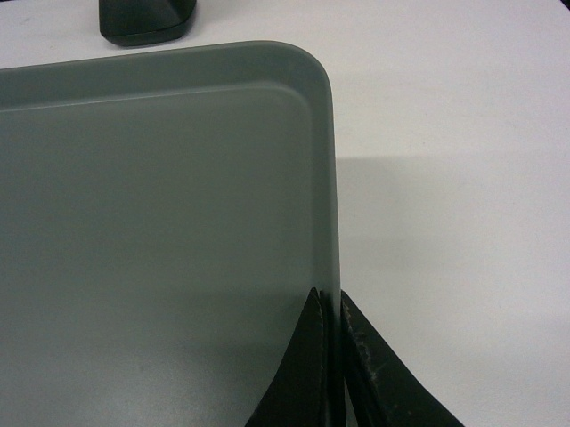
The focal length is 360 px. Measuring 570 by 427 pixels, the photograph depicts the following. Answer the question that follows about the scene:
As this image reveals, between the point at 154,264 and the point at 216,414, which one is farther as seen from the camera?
the point at 154,264

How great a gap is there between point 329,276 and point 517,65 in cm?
29.5

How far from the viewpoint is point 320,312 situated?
0.284ft

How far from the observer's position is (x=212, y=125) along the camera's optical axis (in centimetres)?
15.0

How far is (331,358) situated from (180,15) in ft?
1.24

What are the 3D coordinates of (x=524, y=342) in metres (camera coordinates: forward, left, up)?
(0.169, -0.112, -0.059)

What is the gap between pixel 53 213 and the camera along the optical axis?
136 millimetres

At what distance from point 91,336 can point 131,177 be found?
62 mm

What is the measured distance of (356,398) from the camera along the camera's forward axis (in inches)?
2.90

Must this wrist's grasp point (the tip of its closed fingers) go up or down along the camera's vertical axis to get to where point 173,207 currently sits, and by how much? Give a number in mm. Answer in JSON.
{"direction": "up", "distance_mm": 28}

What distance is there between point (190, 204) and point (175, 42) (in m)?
0.31

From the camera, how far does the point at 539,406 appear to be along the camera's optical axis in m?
0.15

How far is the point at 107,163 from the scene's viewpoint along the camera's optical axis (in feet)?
0.48

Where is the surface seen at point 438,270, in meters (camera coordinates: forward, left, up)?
(0.196, -0.081, -0.028)

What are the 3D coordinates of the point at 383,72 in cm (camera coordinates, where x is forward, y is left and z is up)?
(30.4, -7.9, 12.8)

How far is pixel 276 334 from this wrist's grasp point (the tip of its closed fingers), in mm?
17

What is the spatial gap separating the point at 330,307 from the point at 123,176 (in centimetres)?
10.0

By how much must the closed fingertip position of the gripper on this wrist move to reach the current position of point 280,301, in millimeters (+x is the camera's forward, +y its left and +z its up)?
(8, 12, -2)

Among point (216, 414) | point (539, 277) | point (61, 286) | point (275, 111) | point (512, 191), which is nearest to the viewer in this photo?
point (216, 414)

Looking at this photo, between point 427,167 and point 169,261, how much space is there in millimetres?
185

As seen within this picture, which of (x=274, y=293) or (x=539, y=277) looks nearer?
(x=274, y=293)

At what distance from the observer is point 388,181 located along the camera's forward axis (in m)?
0.23

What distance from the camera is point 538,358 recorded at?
0.17m

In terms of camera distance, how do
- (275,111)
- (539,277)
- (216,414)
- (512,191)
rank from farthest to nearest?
(512,191) → (539,277) → (275,111) → (216,414)

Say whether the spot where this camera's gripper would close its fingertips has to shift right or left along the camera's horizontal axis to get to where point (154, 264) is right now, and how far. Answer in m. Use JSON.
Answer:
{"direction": "left", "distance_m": 0.055}

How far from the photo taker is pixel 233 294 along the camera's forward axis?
0.11 meters

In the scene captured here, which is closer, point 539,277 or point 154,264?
point 154,264
